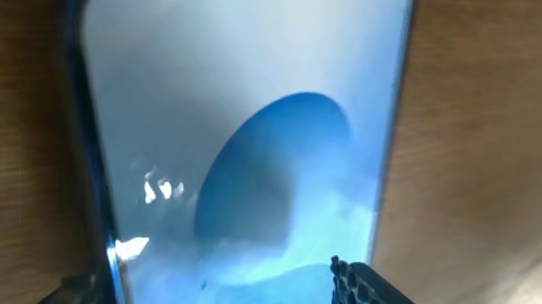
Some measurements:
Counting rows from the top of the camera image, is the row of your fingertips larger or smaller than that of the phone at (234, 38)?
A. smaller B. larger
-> B
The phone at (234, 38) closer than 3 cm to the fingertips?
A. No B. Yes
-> A
